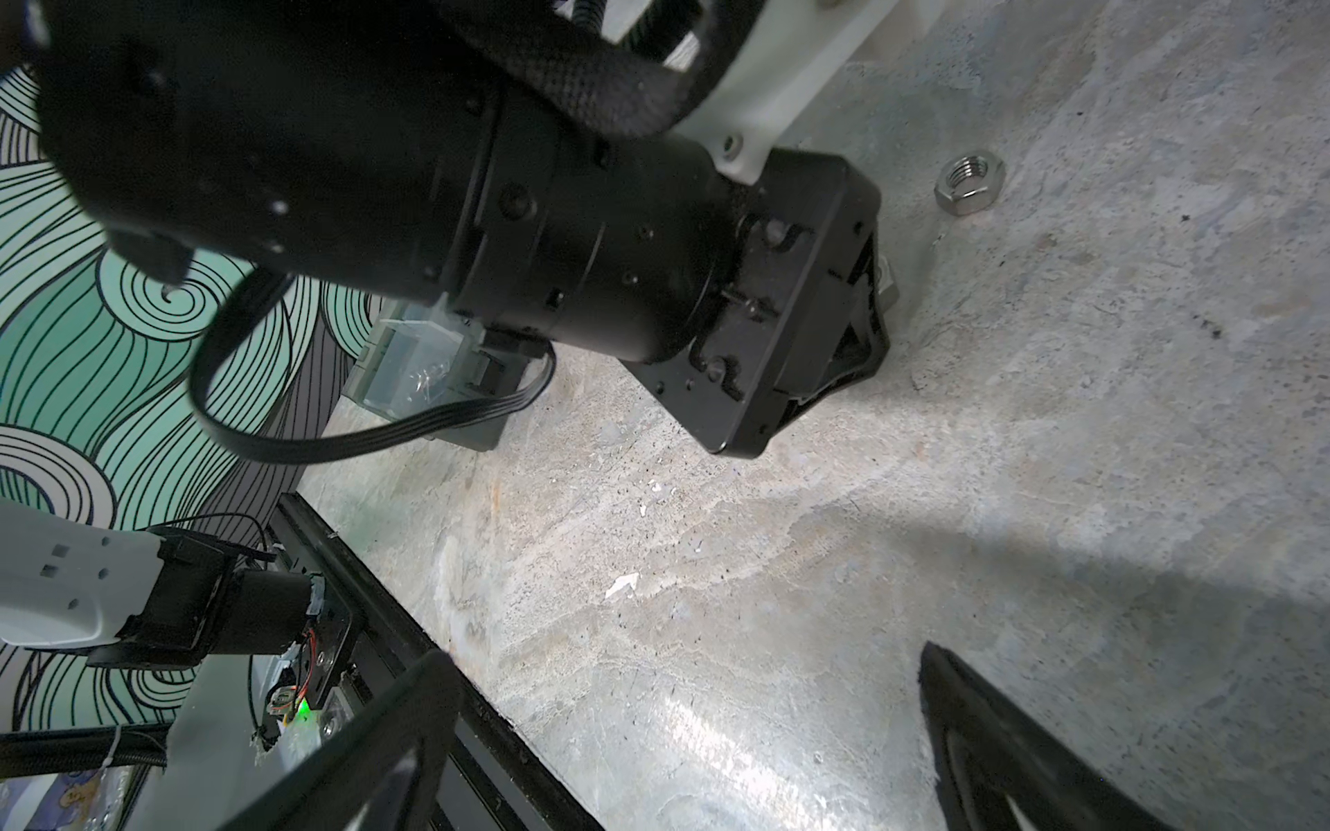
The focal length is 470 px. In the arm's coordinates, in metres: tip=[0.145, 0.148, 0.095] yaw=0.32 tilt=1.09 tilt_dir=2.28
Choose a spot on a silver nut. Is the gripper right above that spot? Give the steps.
Silver nut: at (967, 188)
Where the gripper would land: (837, 675)
Gap right in the image ≈ 0.083 m
Gap up in the image ≈ 0.158 m
Image right, in the arm's axes = (cos(yaw), sin(yaw)) = (cos(0.32), sin(0.32)) = (0.949, 0.315)
Image up, in the arm's axes = (-sin(yaw), cos(yaw)) = (-0.315, 0.949)
Move = gap right · image right + gap up · image up = 0.083 · (0.949, 0.315) + 0.158 · (-0.315, 0.949) = (0.029, 0.176) m
New position = tip + move = (0.145, 0.148) + (0.029, 0.176) = (0.174, 0.324) m
Distance to move = √(0.029² + 0.176²) = 0.178 m
Lined up (within 0.02 m)? 0.178 ≥ 0.02, so no
